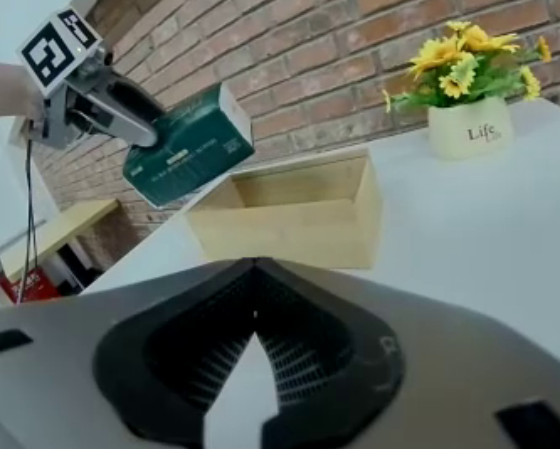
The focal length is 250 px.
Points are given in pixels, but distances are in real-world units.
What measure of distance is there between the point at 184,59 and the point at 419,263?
68.7 centimetres

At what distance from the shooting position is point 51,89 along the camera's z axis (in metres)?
0.179

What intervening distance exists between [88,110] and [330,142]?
1.569 ft

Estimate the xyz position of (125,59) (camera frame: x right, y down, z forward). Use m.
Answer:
(-0.512, -0.509, 0.619)

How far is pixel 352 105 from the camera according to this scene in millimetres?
483

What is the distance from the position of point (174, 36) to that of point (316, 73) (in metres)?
0.414

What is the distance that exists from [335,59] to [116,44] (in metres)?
0.726

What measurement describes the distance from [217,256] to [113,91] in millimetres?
261

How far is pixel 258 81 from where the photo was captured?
20.56 inches

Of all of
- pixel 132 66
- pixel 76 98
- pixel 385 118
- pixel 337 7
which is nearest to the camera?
pixel 76 98

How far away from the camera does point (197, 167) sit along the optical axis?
11.11 inches

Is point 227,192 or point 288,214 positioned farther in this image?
point 227,192

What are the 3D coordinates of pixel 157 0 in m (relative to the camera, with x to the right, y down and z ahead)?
(-0.336, -0.586, 0.461)

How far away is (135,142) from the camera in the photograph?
0.254m

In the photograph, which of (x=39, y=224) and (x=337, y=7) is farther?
(x=39, y=224)

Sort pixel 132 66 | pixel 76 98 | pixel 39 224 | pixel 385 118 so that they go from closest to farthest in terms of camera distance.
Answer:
pixel 76 98
pixel 385 118
pixel 132 66
pixel 39 224

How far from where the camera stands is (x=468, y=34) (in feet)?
0.760

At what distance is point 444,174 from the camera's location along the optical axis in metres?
0.317

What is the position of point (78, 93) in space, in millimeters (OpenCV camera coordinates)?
(-223, -129, 203)

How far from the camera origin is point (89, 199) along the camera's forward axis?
51.79 inches

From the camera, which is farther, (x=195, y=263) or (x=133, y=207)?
(x=133, y=207)

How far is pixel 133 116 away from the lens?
24.2 cm

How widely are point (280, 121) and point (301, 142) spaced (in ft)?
0.235
